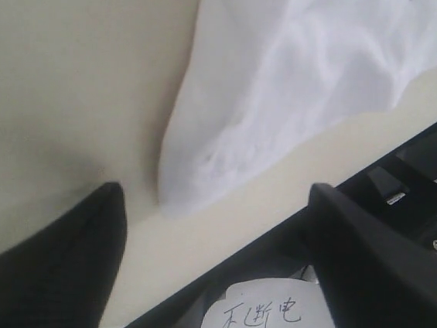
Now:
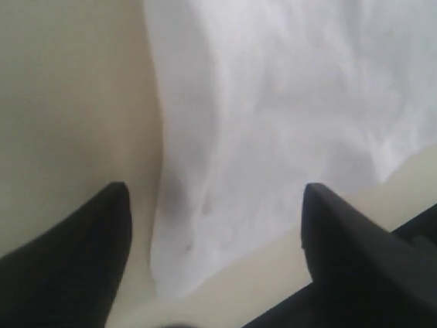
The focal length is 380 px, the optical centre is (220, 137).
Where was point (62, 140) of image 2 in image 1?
[70, 45]
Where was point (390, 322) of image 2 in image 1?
on the gripper
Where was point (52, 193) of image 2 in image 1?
[55, 111]
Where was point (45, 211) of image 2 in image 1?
[46, 133]
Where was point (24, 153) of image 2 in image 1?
[24, 58]
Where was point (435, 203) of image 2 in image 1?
[408, 140]
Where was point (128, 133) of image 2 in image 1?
[145, 43]
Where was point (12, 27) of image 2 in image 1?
out of view
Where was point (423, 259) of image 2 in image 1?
on the gripper
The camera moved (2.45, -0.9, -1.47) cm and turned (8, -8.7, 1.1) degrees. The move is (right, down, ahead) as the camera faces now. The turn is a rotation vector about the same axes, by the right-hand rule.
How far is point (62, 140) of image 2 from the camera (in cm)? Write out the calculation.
In image 1: (70, 45)
Lens distortion: small
With the camera's turn undone = (70, 45) rotated by (-8, 8.7, -1.1) degrees = (135, 105)
Disparity in x = 135 - 62 = 73 px
Pixels from centre = 135 - 220 = -85 px
Depth = (focal length * move right - pixels from centre * move ahead) / disparity = (380 * 2.45 - (-85) * (-1.47)) / 73 = (931 - 124.95) / 73 = 806.05 / 73 = 11.0 cm
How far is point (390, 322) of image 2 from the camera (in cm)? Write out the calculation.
In image 1: it moves with the camera, so can't triangulate
Depth ≈ 7.4 cm
